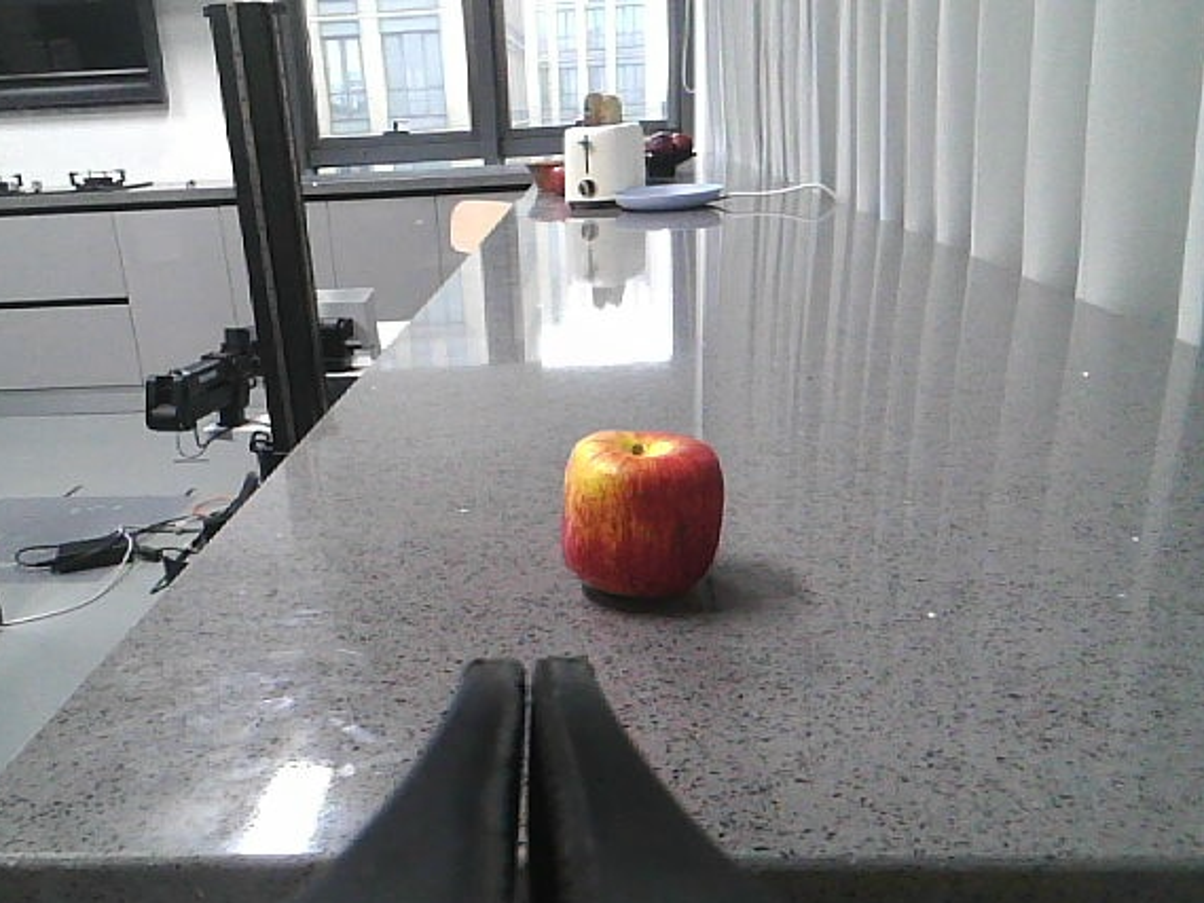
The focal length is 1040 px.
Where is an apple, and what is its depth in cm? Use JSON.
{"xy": [642, 487], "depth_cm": 41.5}
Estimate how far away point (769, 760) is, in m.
0.323
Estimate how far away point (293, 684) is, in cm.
38.6
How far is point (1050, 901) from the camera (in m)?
0.281
